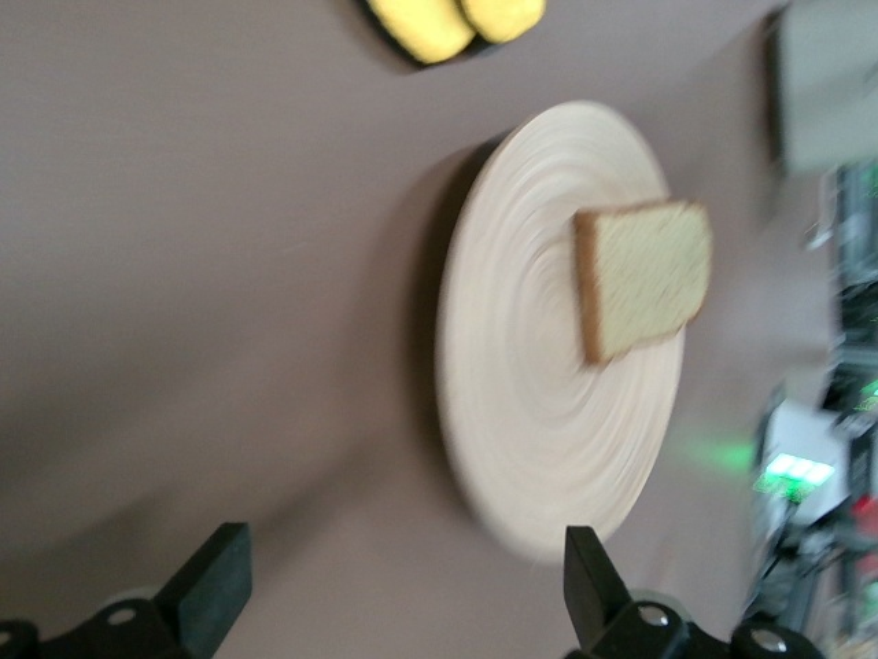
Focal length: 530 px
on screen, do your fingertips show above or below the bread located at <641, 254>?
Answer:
below
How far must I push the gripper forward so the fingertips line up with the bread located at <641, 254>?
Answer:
24.7 centimeters
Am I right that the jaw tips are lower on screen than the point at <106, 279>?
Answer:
yes
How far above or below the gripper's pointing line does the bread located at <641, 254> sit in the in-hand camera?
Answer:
up: 10.2 centimeters
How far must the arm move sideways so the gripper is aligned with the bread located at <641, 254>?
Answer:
right: 16.0 centimeters
